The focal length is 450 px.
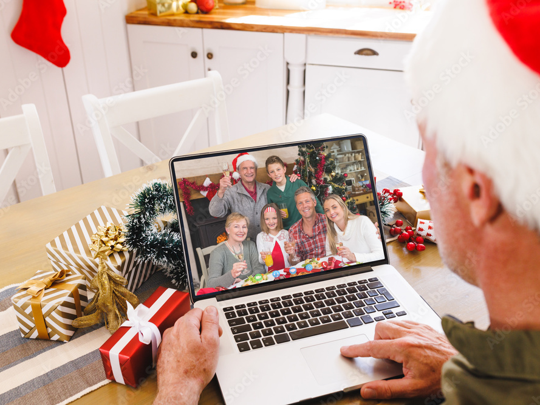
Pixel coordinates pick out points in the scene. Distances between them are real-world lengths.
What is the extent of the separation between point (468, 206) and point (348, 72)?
205cm

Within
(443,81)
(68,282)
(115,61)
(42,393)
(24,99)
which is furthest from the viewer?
(115,61)

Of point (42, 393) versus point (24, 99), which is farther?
point (24, 99)

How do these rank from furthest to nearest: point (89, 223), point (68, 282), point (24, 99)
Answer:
1. point (24, 99)
2. point (89, 223)
3. point (68, 282)

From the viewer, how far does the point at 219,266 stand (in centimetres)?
77

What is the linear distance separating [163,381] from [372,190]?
1.61 ft

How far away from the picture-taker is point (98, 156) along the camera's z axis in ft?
8.20

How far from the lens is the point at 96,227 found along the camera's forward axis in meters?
0.91

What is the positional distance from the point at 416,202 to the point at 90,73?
6.52ft

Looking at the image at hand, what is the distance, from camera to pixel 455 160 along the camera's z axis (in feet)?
1.27

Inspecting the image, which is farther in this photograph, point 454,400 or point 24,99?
point 24,99

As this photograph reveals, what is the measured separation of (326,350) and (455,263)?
0.28 m

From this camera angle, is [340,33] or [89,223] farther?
[340,33]

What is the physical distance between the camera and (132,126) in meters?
2.72

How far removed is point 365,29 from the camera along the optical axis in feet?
7.17

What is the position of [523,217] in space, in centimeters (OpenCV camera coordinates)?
(20, 1, 36)

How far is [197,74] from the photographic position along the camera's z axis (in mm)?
2549

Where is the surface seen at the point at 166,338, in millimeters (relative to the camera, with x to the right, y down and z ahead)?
(-152, 200, 664)

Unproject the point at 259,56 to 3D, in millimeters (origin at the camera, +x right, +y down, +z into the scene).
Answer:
(-57, -770, 2377)

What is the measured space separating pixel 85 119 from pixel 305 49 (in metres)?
1.21

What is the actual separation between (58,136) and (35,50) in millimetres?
445

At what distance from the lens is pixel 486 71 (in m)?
0.35

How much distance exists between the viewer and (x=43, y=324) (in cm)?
71
